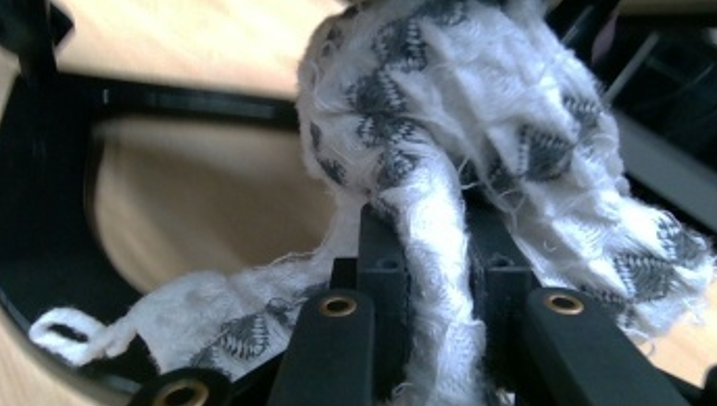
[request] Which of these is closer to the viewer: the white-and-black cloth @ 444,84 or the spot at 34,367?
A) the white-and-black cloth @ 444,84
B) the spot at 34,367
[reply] A) the white-and-black cloth @ 444,84
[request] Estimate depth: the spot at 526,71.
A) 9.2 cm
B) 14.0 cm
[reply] A) 9.2 cm
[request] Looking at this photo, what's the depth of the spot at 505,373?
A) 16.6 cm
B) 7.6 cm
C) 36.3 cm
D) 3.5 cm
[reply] B) 7.6 cm
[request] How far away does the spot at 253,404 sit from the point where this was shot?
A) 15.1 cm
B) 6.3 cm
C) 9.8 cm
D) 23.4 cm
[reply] B) 6.3 cm
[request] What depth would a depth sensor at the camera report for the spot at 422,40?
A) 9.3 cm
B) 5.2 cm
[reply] A) 9.3 cm
